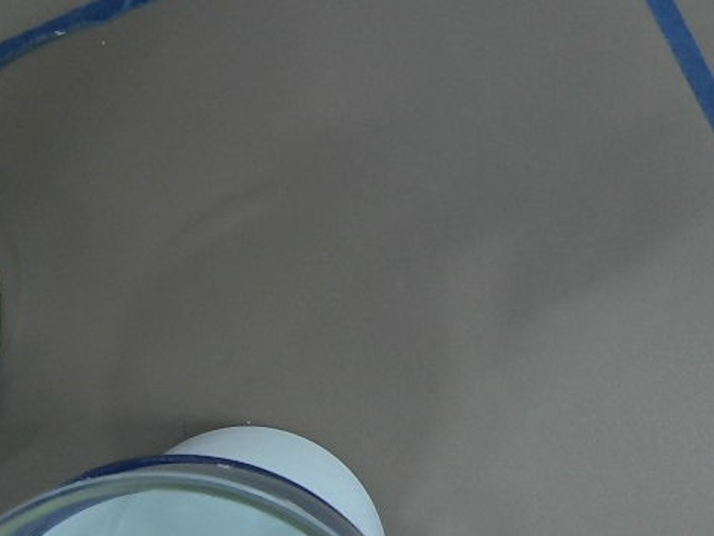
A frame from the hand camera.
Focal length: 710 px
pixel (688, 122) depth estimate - 26 cm
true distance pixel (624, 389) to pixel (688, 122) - 10 cm
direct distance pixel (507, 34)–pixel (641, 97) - 6 cm
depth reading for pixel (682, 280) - 26 cm
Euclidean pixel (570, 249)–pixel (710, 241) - 5 cm
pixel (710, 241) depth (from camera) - 26 cm
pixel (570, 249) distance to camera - 26 cm
